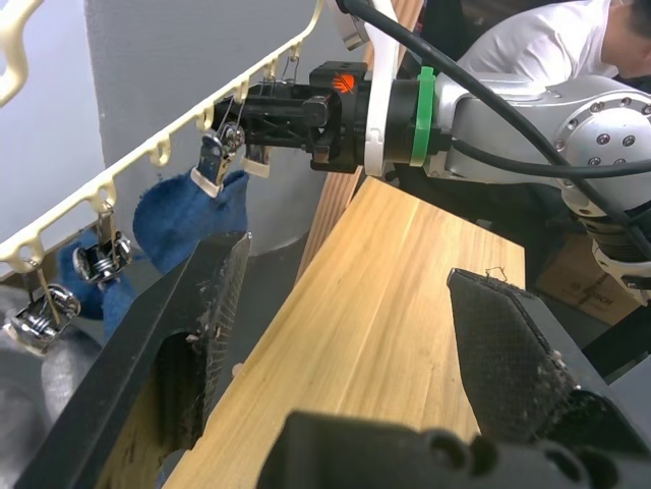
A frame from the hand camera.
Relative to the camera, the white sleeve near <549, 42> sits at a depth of 34.7 inches.
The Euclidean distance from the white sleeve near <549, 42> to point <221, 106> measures 37.1 inches.
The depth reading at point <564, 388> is 2.4 inches.
